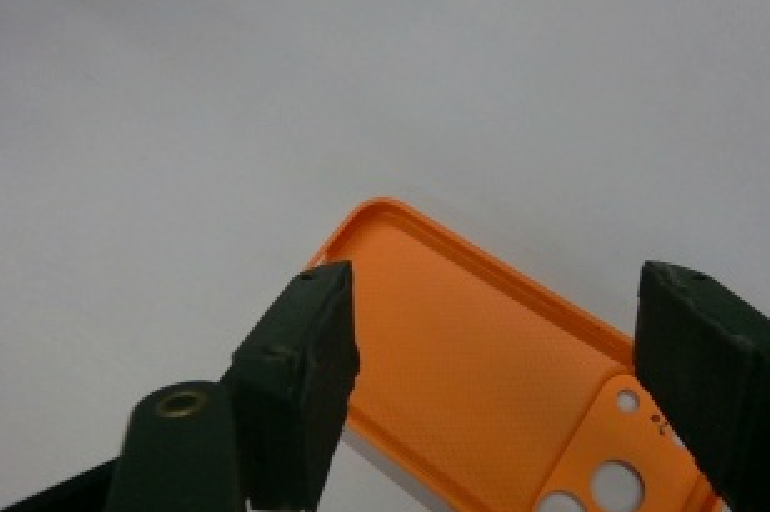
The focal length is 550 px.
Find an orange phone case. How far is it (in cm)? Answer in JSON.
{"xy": [496, 380], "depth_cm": 18.4}
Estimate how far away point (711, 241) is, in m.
0.201
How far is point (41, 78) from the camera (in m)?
0.245
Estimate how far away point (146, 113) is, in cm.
23.5
